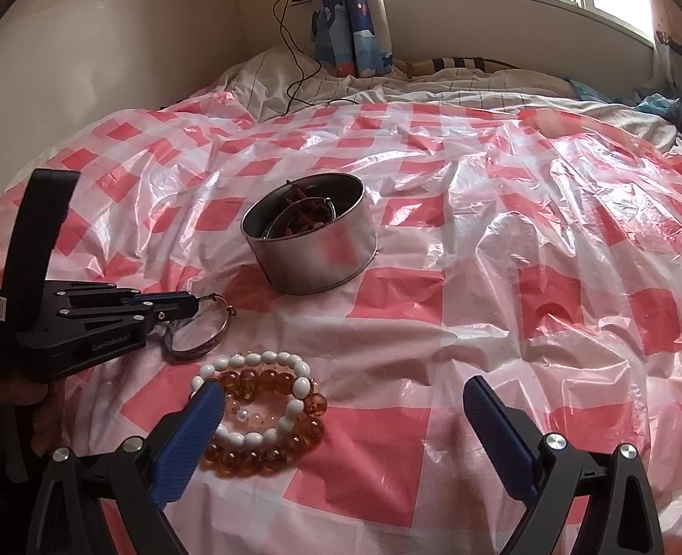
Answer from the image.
**Question:** Could you work out the distance between the white beads at 266,360 and the point at 334,263 in meters?
**Answer:** 0.079 meters

**Question:** Find a crinkled red-and-white checked plastic sheet. Give the pixel, then the depth in meters.
**Answer:** 535,266, 0.169 meters

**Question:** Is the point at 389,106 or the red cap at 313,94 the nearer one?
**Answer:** I don't see a red cap.

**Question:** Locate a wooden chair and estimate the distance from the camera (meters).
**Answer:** I don't see the wooden chair anywhere in the frame.

**Question:** In this picture, how far from the camera is the point at 463,500 in meters?
**Answer:** 0.079 meters

**Question:** What's the distance to the point at 430,225 from the camera position in meters?
**Answer:** 0.233 meters

